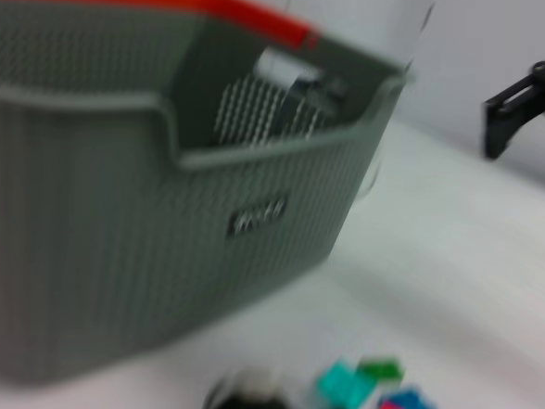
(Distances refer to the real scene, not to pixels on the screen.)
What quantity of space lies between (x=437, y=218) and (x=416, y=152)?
223mm

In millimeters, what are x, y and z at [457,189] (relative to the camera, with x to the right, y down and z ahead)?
(257, -21, 796)

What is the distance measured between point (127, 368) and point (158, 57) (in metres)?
0.323

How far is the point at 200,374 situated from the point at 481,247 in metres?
0.410

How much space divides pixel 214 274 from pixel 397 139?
0.621 meters

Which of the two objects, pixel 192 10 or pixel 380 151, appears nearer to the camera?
pixel 192 10

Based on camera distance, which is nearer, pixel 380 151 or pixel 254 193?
pixel 254 193

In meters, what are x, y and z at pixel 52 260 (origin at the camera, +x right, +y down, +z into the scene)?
(-0.108, 0.027, 0.277)

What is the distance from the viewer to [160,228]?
30.9 centimetres

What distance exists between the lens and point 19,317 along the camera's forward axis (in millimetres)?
293

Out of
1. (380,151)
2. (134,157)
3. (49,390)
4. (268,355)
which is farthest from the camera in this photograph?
(380,151)

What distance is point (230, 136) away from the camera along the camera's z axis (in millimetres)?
609

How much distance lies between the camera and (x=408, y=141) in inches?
36.52

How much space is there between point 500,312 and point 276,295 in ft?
0.746

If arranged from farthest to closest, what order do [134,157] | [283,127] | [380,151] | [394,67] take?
[380,151] → [283,127] → [394,67] → [134,157]

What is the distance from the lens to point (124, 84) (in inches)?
21.50

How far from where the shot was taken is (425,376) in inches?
16.88

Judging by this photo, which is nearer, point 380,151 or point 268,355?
point 268,355

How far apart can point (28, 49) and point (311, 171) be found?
0.837 feet

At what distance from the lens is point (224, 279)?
1.252 ft

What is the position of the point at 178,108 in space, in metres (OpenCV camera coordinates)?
(-0.101, -0.104, 0.606)

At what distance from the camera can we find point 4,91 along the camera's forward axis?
0.753 feet

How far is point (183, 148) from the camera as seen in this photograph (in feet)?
2.070
